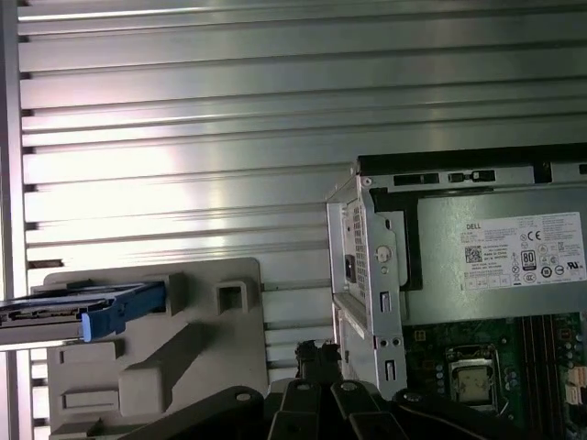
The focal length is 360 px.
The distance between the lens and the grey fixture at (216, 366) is 36.2cm.
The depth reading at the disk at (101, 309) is 22.7cm.
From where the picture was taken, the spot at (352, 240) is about 32.2cm away.
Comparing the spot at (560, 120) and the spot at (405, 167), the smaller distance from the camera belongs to the spot at (405, 167).
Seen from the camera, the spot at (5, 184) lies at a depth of 37.2cm.
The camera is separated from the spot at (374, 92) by 38.3cm.
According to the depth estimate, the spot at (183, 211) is 37.4cm from the camera.
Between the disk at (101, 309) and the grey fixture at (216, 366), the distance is 16.7cm.
